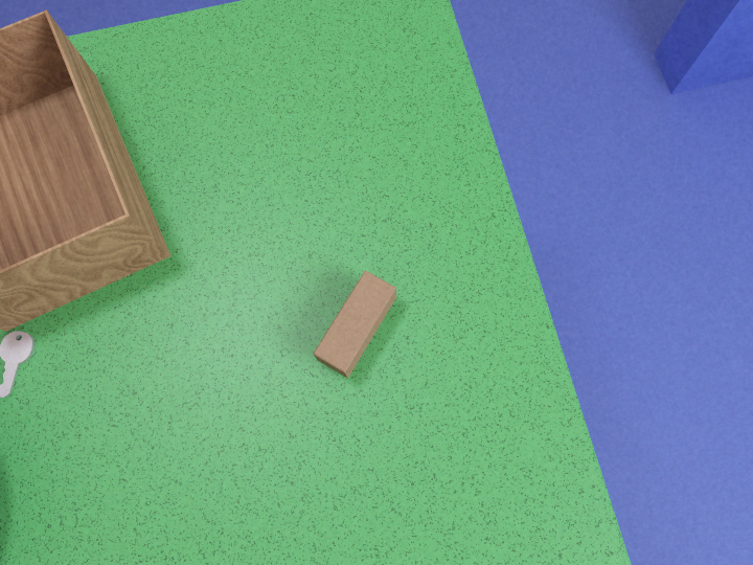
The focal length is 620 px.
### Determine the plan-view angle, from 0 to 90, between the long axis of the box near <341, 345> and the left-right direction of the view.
59 deg

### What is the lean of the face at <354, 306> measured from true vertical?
90 deg

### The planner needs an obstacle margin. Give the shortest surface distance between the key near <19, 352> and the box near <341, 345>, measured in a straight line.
190 mm

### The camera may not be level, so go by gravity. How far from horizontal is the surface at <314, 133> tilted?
0 deg

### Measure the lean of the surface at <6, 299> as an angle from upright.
0 deg

